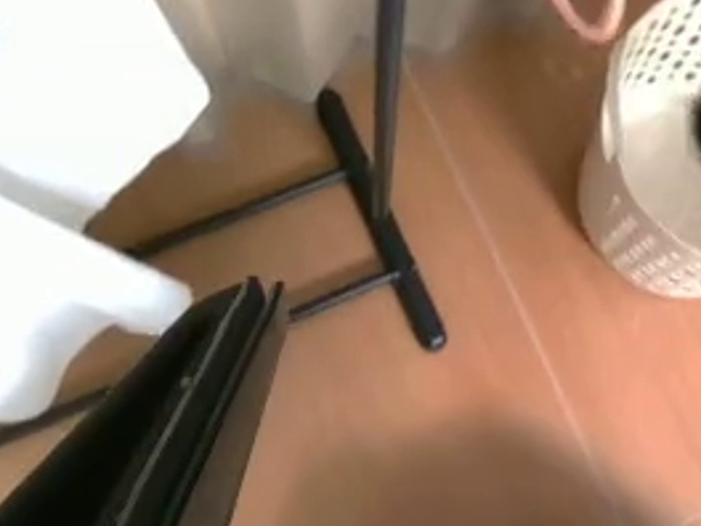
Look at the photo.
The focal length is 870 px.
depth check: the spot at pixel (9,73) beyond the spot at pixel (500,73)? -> no
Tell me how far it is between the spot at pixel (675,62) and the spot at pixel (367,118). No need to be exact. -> 0.5 meters
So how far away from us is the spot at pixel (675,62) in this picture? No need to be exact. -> 1.2 meters
